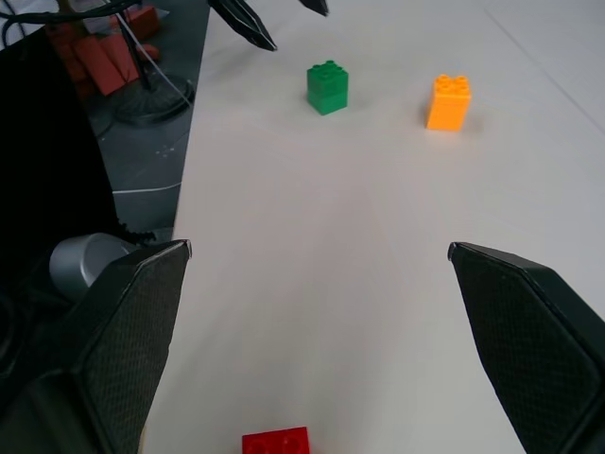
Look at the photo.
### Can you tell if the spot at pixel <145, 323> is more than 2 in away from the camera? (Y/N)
Y

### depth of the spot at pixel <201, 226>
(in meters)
0.305 m

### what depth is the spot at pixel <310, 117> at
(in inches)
15.0 in

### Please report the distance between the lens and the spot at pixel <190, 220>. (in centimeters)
30.9 cm

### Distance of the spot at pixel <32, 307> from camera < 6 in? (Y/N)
N

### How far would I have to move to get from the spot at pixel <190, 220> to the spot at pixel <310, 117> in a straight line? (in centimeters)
16.4 cm

